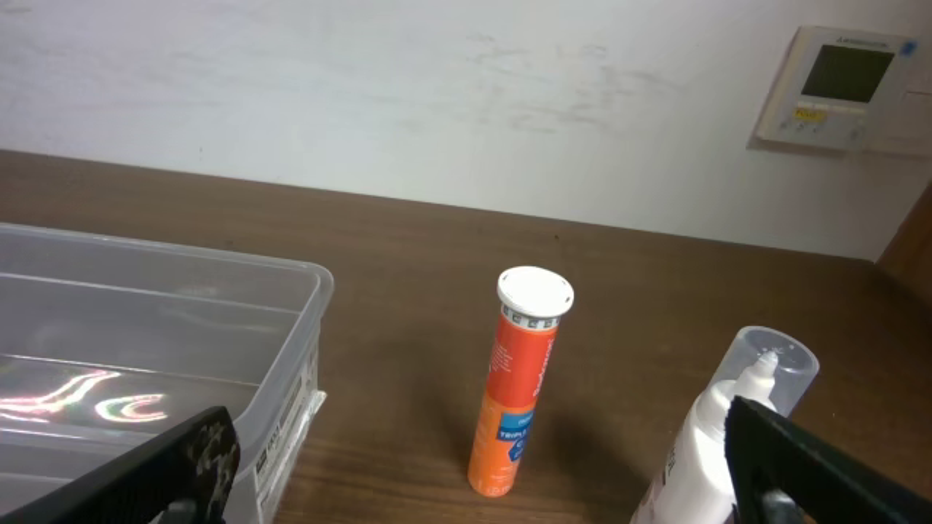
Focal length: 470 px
**Question:** Can you tell me whether the wall thermostat or the white cap at (535, 291) is smaller in real life?
**Answer:** white cap

**Question:** Which way, up or down in the image, would the wall thermostat have to slide to end up at the white cap at (535, 291)?
**Answer:** down

**Question:** As the image shows it, is the white bottle left or right of the container at (156, 332)?
**Answer:** right

**Question:** If the robot picked up the white bottle and carried it over to the wall thermostat, would it move up or down in the image?
**Answer:** up

**Question:** Moving the wall thermostat horizontally to reach the white cap at (535, 291): right or left?
**Answer:** left

**Question:** In the displayed image, does the container at (156, 332) lie down or up relative to the wall thermostat?
**Answer:** down

**Question:** Is the wall thermostat a place that the white cap at (535, 291) reaches by moving closer to the camera or farther from the camera?
**Answer:** farther

**Question:** If the robot picked up the wall thermostat and set it down at the white bottle, would the object move farther from the camera or closer to the camera?
**Answer:** closer

